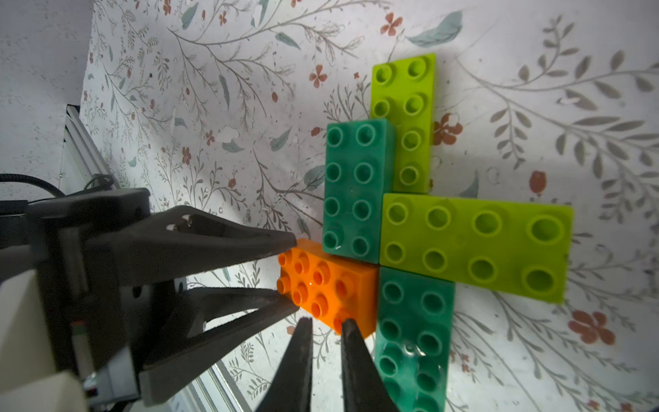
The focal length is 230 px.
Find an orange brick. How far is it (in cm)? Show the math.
Location: (330, 285)
Edges: (317, 318), (340, 256)
Apparent span = sqrt((340 - 317)**2 + (318 - 256)**2) = 66 px
Actual span ~ 3.4 cm
Depth = focal length * actual span / apparent span = 230 * 3.4 / 66 = 11.8 cm
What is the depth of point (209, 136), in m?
0.234
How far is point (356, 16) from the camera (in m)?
0.150
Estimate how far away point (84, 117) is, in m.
0.422
